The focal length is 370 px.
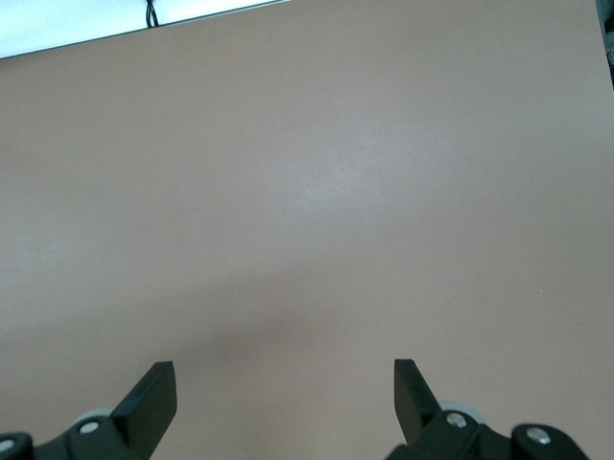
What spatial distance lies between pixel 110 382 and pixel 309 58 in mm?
650

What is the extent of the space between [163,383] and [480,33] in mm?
720

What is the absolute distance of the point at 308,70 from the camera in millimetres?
626

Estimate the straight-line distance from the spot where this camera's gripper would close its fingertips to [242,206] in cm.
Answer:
48.8

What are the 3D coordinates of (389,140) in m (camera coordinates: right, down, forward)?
(0.136, -0.155, 0.631)

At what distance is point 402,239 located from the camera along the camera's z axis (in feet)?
2.09

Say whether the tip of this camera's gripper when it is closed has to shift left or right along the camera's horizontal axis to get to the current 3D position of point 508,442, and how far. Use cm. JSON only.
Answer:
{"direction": "right", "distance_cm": 6.5}

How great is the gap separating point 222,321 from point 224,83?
0.40 meters

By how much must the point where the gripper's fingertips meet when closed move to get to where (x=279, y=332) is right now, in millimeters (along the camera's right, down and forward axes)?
(-40, 113, 472)

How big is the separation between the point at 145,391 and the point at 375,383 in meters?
0.58

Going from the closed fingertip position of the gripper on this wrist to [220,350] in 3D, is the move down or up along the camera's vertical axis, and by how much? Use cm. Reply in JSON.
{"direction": "down", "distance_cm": 14.4}

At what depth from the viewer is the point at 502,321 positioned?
2.107 ft

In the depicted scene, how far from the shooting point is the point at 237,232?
0.63 m

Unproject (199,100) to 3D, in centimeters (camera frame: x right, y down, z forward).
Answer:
(-18.6, -22.2, 62.4)

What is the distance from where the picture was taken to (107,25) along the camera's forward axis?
617 mm

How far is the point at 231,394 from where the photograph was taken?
2.088ft

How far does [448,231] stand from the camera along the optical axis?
63.7cm

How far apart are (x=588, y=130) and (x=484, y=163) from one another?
0.631ft

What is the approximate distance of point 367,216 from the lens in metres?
0.63

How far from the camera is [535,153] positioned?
0.64m

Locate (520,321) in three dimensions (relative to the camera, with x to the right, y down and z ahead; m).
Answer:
(0.368, 0.157, 0.643)

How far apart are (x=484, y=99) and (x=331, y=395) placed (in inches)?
22.62
